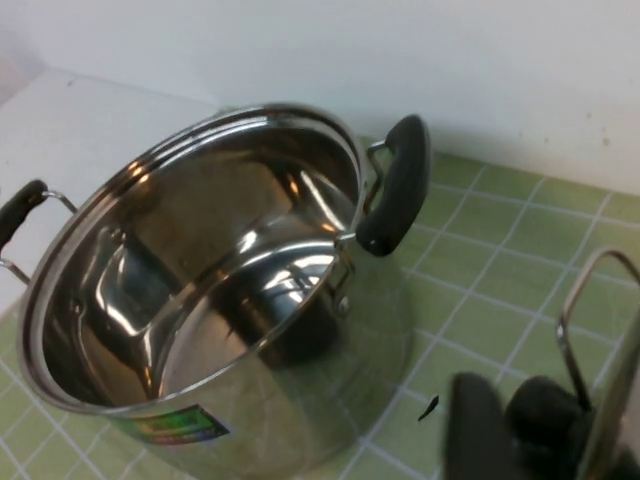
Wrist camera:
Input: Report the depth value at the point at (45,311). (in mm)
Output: about 381 mm
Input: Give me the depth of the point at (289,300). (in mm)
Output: about 460 mm
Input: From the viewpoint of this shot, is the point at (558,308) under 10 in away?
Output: no
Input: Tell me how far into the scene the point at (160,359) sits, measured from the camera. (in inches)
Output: about 18.2 in
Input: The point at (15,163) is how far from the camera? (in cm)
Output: about 88.3 cm
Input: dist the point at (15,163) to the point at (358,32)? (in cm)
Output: about 62.3 cm
